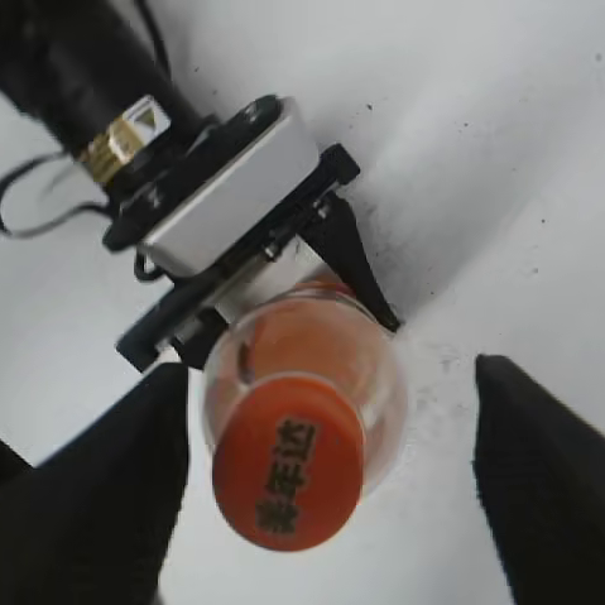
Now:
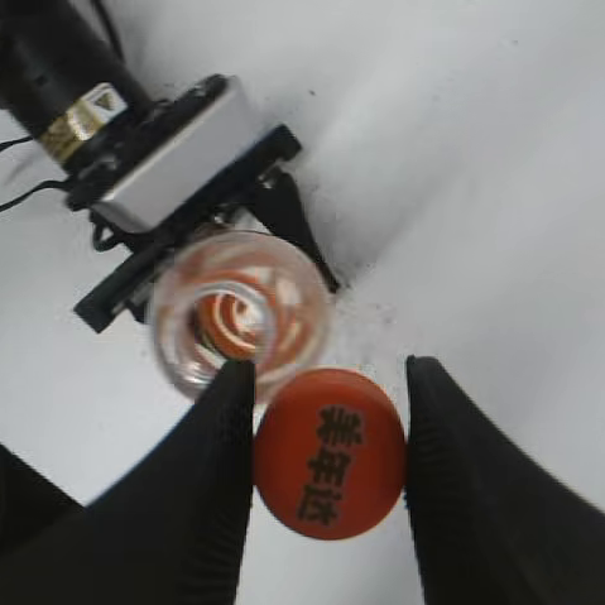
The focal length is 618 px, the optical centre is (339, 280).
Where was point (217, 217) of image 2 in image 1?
[268, 249]
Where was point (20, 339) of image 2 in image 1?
[54, 363]
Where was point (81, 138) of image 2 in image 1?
[122, 160]
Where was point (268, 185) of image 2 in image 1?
[323, 212]
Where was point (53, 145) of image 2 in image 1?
[92, 166]
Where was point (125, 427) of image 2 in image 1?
hidden
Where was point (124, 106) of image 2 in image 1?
[168, 124]
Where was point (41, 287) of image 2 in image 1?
[76, 309]
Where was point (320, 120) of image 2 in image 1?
[380, 134]
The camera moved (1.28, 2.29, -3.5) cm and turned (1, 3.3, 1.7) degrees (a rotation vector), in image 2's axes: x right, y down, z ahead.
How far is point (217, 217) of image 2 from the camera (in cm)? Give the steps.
Same point in image 1: (268, 249)
Lens distortion: small
Corrected for the turn = (268, 249) rotated by (-1, -3.3, -1.7) degrees = (231, 262)
Parallax in y = 262 - 217 = 45 px
Pixels from centre = 262 - 280 = -18 px
Depth = (focal length * move down - pixels from centre * move ahead) / parallax = (618 * 2.29 - (-18) * (-3.5)) / 45 = (1415.22 - 63) / 45 = 1352.22 / 45 = 30.0 cm
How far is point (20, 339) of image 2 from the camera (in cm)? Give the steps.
Same point in image 1: (54, 363)
Lens distortion: small
Corrected for the turn = (54, 363) rotated by (-1, -3.3, -1.7) degrees = (12, 386)
Parallax in y = 386 - 339 = 47 px
Pixels from centre = 386 - 280 = 106 px
Depth = (focal length * move down - pixels from centre * move ahead) / parallax = (618 * 2.29 - 106 * (-3.5)) / 47 = (1415.22 - (-371)) / 47 = 1786.22 / 47 = 38.0 cm
